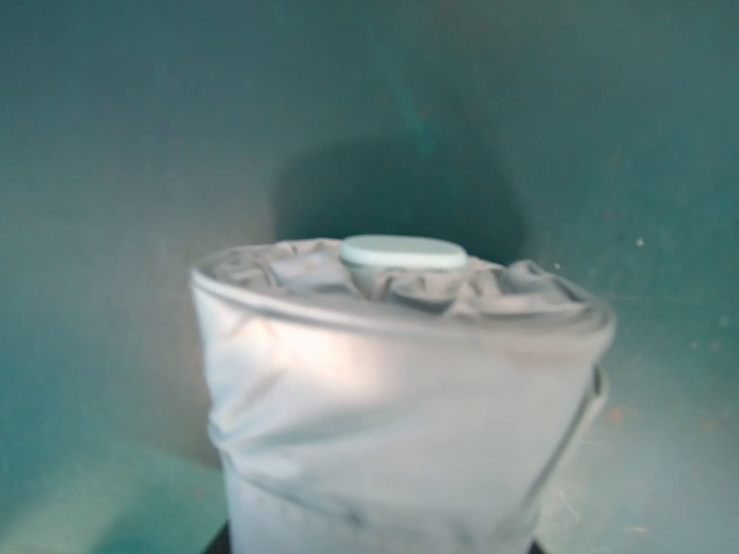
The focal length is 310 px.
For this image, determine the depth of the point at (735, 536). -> It's about 3.8 in away.
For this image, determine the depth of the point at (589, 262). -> It's about 2.8 in away.
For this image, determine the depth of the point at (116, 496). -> It's about 3.8 in away.
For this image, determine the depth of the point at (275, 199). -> It's about 2.6 in away.
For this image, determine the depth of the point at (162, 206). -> It's about 2.7 in away.
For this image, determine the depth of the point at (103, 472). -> It's about 3.7 in away.
